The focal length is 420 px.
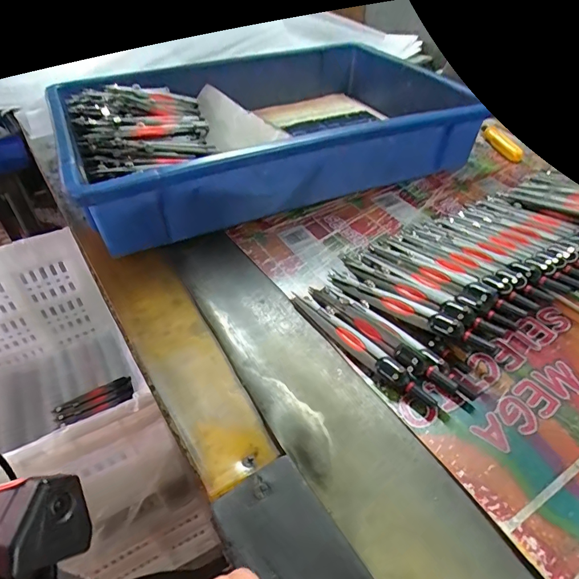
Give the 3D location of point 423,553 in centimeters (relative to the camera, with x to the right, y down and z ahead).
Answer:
(6.4, 12.7, 20.1)

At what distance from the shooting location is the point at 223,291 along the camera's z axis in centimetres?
32.8

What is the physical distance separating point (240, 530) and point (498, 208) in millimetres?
349

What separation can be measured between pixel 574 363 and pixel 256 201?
280 mm

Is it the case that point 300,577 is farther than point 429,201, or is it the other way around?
point 429,201

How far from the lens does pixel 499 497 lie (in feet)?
0.713

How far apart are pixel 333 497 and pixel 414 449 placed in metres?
0.055

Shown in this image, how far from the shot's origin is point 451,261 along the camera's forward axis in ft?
1.075

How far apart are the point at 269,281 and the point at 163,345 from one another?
0.100m

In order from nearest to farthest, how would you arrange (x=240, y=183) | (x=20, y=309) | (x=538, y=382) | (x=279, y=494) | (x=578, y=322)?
(x=279, y=494) < (x=538, y=382) < (x=578, y=322) < (x=240, y=183) < (x=20, y=309)

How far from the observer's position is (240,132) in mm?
487

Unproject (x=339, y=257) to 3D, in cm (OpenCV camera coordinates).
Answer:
(4.3, -2.8, 36.2)

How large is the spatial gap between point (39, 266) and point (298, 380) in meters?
0.487

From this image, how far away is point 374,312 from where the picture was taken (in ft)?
1.005

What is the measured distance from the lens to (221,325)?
301 mm

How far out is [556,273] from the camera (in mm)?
310

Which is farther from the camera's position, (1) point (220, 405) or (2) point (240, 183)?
(2) point (240, 183)

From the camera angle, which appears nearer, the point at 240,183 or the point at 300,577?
the point at 300,577

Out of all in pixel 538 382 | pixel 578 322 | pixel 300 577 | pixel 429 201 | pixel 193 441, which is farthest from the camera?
pixel 429 201

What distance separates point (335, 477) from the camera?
0.226 meters

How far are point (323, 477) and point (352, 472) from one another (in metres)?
0.016

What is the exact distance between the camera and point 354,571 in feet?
0.612

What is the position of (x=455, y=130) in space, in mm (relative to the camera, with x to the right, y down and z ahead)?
(171, -164, 431)
